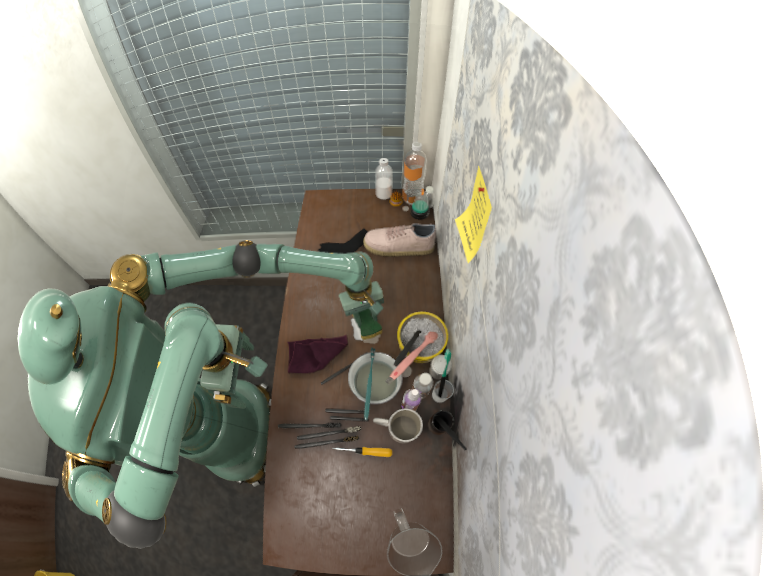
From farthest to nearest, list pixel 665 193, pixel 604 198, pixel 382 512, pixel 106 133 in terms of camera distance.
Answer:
pixel 106 133 → pixel 382 512 → pixel 604 198 → pixel 665 193

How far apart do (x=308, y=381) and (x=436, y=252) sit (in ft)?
1.941

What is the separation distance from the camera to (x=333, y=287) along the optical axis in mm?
1066

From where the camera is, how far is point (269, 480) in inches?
30.26

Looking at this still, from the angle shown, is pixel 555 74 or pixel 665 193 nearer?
pixel 665 193

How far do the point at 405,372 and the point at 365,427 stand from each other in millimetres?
189

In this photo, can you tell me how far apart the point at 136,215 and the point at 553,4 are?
1816 millimetres

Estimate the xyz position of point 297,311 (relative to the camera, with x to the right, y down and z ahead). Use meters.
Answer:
(-0.268, 0.073, 1.023)

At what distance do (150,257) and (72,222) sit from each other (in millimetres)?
1450

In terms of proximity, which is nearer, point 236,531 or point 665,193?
point 665,193

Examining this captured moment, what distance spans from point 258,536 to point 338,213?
5.045 feet

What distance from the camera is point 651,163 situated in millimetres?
169

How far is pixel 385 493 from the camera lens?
760 millimetres

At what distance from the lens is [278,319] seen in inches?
72.00

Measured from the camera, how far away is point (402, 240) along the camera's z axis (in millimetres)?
1074

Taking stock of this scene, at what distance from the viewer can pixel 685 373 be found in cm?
14.2

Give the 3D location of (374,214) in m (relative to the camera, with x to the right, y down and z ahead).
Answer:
(-0.035, -0.270, 1.220)

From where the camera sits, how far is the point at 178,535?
1191 mm

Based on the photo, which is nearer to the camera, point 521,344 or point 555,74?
point 555,74

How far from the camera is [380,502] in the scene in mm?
748

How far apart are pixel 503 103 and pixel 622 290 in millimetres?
368

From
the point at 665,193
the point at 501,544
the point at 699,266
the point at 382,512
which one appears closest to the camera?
the point at 699,266

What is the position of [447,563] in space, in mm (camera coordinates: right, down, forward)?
(164, 710, 657)
